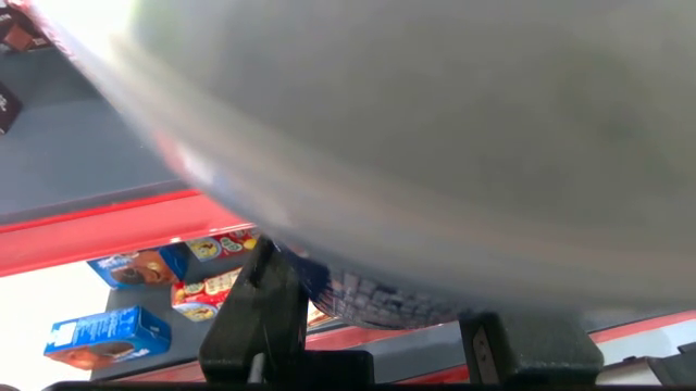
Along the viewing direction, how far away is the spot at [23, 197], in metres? 0.258 m, roughly.
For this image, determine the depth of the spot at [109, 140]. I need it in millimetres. 292 mm, roughly.
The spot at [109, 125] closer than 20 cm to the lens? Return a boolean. false
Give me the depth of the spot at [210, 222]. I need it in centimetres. That's 26.1 cm.
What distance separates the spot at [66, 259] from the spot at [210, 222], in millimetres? Just about 109 mm.
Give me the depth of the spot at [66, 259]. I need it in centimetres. About 25.8 cm.
